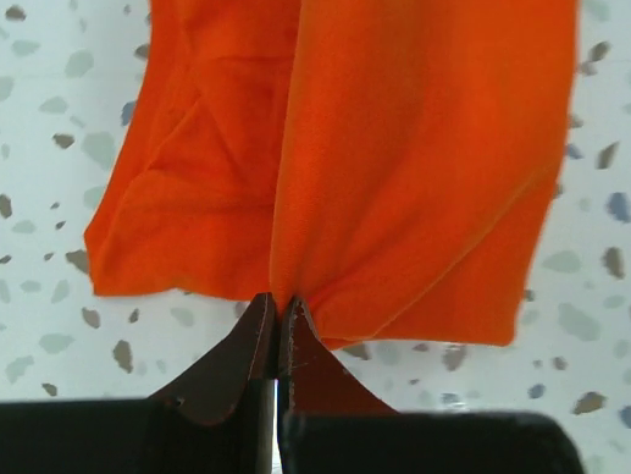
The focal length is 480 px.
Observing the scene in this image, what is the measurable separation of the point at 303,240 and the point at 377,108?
0.070 meters

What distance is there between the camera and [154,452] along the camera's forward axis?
1.36 inches

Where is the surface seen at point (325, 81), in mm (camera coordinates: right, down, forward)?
(4, -57, 173)

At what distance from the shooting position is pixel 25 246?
0.901ft

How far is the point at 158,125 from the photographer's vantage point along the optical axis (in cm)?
26.5

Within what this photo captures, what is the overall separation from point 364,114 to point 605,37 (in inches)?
7.48

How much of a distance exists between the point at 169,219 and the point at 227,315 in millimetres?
64

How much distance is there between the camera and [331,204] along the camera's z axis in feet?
0.573

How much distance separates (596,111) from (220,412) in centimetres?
29.3

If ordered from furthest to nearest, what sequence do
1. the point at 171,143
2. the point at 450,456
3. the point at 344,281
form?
the point at 171,143 → the point at 344,281 → the point at 450,456

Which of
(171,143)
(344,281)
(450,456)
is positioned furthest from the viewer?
(171,143)

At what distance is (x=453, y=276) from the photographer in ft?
0.843

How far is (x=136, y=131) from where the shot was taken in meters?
0.269

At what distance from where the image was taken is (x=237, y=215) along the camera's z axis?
0.266 m

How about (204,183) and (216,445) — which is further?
(204,183)

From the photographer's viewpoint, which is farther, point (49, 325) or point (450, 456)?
point (49, 325)

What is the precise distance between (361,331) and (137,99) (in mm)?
187

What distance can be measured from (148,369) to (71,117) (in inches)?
6.08

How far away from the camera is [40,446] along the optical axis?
31mm

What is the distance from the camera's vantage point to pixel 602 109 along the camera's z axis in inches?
10.95

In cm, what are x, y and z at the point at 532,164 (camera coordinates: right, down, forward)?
(11.7, -3.9, 25.7)

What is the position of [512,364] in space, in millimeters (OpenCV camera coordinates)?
(113, 74, 277)
